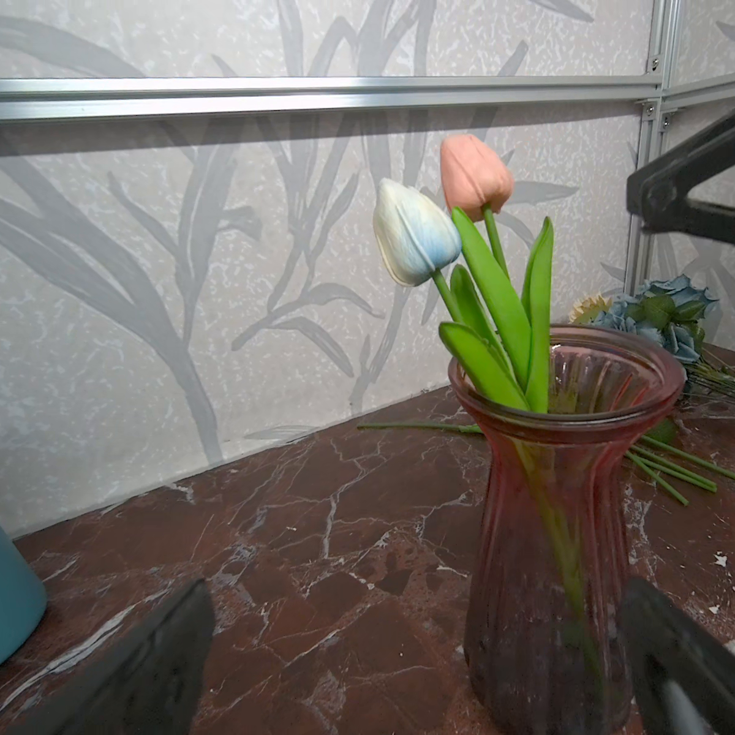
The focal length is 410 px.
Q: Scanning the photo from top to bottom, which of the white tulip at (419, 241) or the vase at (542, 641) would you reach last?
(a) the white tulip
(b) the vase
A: (b) the vase
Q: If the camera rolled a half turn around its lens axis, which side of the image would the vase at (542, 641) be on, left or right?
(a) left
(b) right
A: (a) left
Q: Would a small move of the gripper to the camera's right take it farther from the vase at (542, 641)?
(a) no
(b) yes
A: (a) no
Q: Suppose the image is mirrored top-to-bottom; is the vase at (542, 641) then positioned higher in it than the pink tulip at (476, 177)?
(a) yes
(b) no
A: (a) yes
